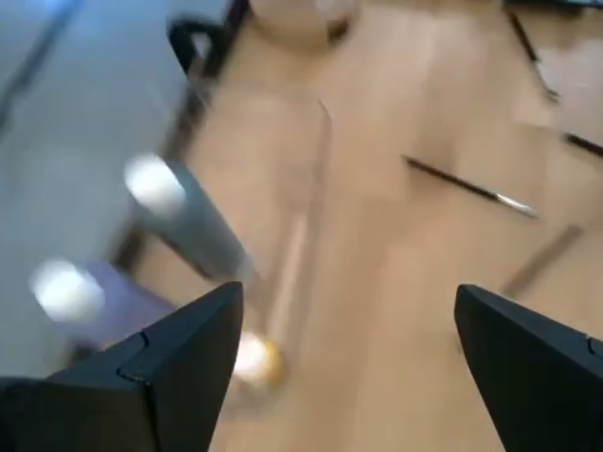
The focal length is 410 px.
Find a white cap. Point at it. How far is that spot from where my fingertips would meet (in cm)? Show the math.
Where the fingertips would meet: at (348, 301), depth: about 11.0 cm
White cap: at (68, 290), depth: about 22.5 cm
Forward = object depth - fingertip depth = 22.5 - 11.0 = 11.5 cm
Right of the fingertips: about -14.5 cm
Down from the fingertips: about 1.5 cm
Total distance = sqrt(forward^2 + right^2 + down^2) = sqrt(11.5^2 + (-14.5)^2 + 1.5^2) = 18.6 cm
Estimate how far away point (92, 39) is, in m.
1.706
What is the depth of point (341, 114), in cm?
45.9
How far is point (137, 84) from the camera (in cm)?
160.5
